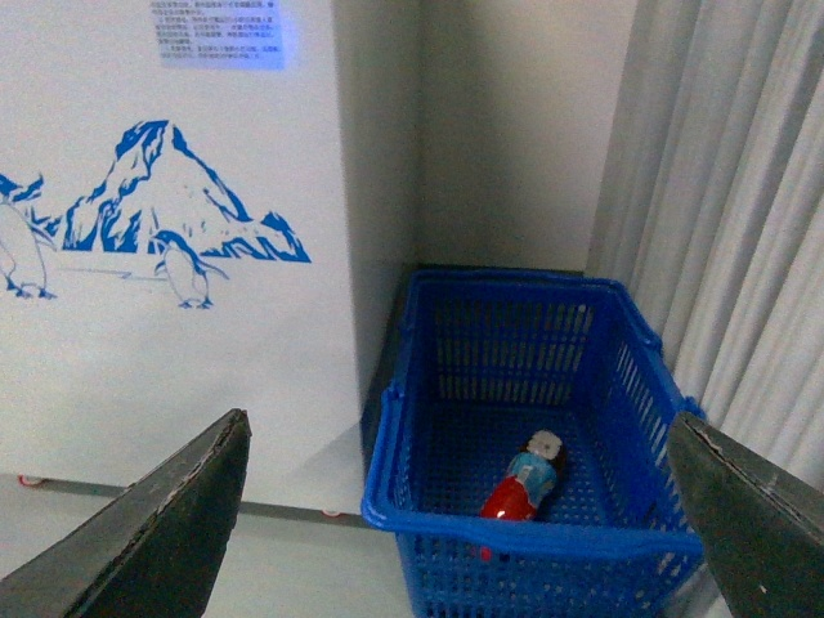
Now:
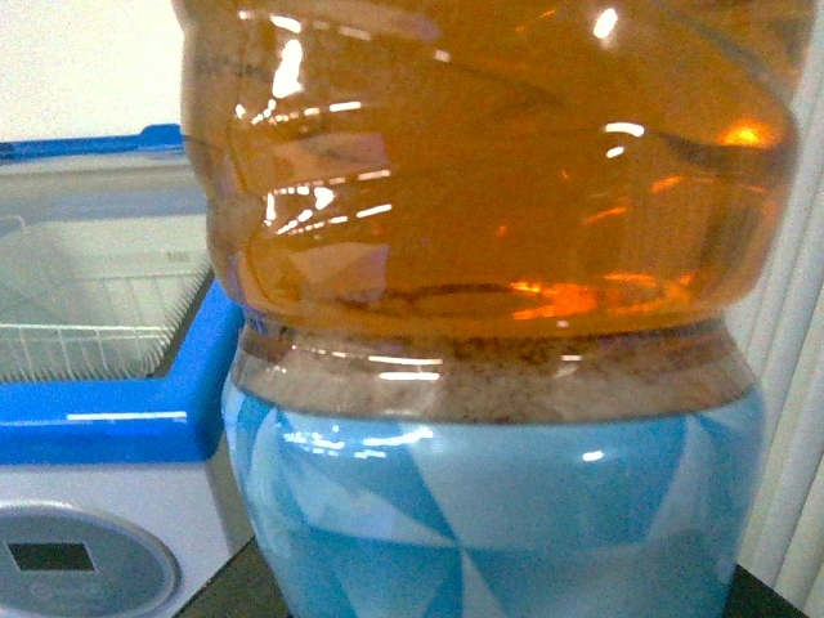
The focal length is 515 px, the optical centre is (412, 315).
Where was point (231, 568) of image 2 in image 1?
on the gripper
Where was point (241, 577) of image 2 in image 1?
on the gripper
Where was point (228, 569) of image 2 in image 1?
on the gripper
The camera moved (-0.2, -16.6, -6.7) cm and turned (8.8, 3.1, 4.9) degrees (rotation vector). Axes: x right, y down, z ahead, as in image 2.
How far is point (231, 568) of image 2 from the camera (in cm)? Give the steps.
Same point in image 1: it moves with the camera, so can't triangulate
Depth by eye: about 7.4 cm
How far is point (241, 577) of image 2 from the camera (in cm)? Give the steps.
Same point in image 1: it moves with the camera, so can't triangulate
Depth by eye: about 7.2 cm
